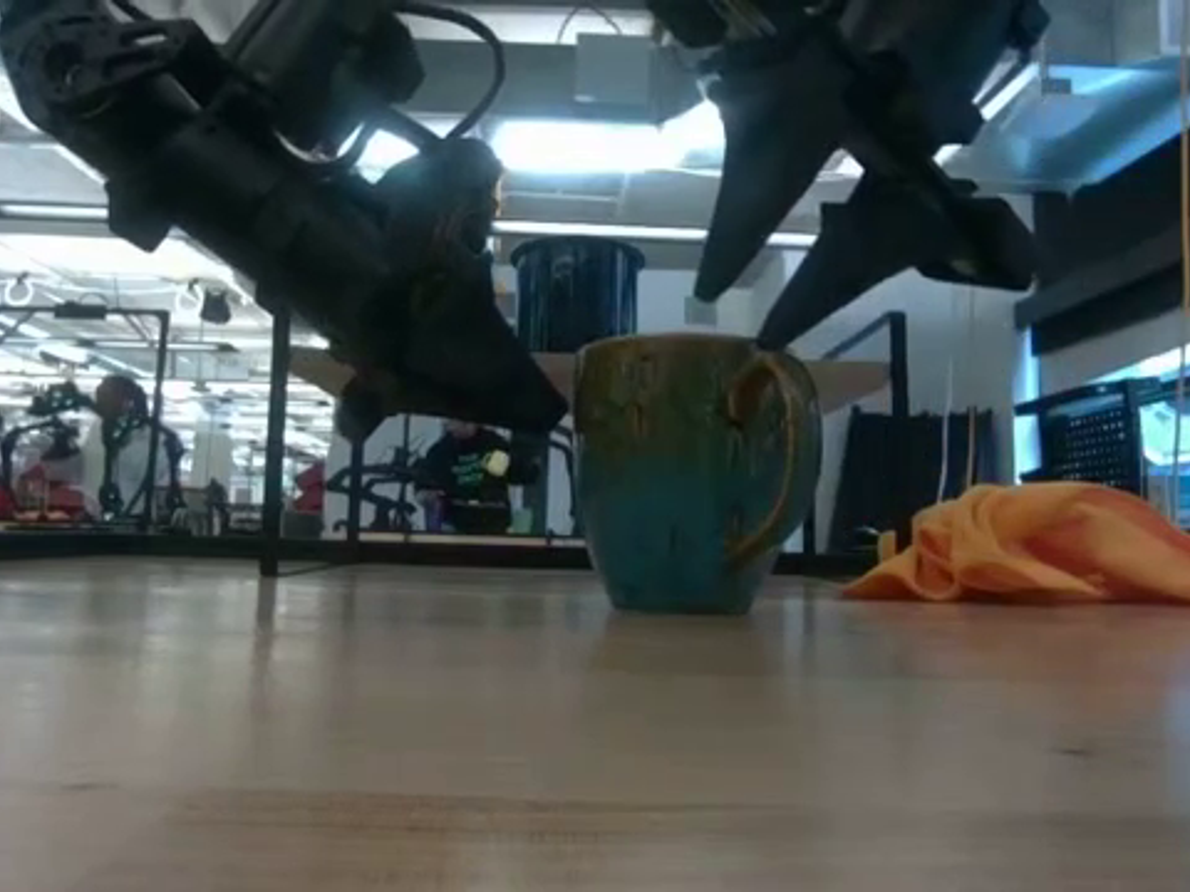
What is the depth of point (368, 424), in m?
0.412
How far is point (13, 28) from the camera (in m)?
0.351
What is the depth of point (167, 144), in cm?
34.5
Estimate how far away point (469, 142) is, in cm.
30.9
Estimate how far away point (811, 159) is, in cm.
26.6
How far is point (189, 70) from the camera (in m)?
0.351
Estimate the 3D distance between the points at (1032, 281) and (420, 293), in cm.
24.4
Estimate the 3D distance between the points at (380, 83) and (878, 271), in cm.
23.9
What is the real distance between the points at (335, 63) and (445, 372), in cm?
14.4
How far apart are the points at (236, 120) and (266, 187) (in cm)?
4.1
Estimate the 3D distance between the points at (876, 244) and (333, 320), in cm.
22.6
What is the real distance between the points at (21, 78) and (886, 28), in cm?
35.1
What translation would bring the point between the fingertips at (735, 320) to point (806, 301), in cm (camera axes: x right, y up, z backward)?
2.7, 0.7, 0.1
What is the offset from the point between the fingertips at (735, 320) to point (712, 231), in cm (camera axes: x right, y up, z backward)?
-1.0, 3.1, 0.9
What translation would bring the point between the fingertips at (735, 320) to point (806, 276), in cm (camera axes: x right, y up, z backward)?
2.9, 1.9, -0.9
